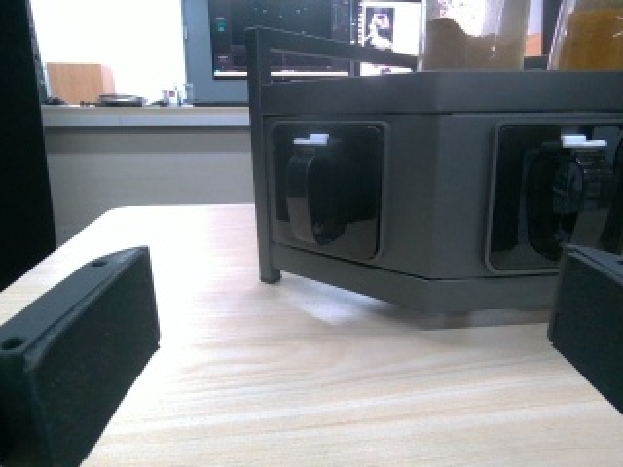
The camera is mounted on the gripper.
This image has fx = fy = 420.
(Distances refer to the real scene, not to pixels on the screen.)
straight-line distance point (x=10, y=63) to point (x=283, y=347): 52.5 inches
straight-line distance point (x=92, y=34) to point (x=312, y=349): 161.1 inches
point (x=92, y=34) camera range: 137.7 inches
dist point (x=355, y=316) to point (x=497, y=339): 3.8 inches
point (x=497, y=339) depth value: 11.0 inches
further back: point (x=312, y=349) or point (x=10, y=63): point (x=10, y=63)
